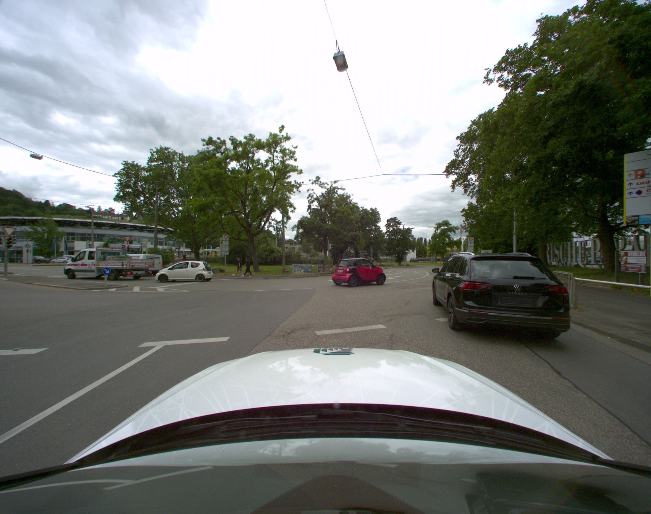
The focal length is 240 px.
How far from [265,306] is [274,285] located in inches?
240

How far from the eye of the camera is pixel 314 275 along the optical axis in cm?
2349

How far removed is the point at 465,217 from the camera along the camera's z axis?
91.3 ft

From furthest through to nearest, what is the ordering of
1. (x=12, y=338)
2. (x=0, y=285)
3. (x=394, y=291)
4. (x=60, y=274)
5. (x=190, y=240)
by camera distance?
(x=190, y=240), (x=60, y=274), (x=0, y=285), (x=394, y=291), (x=12, y=338)

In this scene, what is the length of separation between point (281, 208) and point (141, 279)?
39.8ft

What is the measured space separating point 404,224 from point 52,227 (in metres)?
95.9

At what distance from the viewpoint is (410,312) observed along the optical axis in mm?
6684

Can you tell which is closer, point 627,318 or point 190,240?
point 627,318

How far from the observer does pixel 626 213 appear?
8743 millimetres

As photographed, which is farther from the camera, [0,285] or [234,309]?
[0,285]

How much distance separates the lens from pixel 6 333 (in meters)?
5.18

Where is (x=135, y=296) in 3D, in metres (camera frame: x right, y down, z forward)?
(-7.92, 1.65, 9.91)

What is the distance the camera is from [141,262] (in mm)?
17964

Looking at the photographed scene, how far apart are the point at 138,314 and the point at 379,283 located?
1108 cm

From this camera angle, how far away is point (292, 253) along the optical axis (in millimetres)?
48144

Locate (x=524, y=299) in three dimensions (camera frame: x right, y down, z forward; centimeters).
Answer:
(332, 74, 415)

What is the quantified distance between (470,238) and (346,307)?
26099 millimetres

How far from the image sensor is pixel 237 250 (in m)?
43.5

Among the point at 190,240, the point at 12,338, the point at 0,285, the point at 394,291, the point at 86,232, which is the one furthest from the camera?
the point at 86,232

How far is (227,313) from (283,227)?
1911 cm

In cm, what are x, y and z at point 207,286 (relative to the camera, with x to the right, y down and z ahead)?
(-690, 170, 1366)

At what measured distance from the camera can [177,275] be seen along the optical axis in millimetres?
16331

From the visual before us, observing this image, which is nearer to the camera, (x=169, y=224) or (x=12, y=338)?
(x=12, y=338)
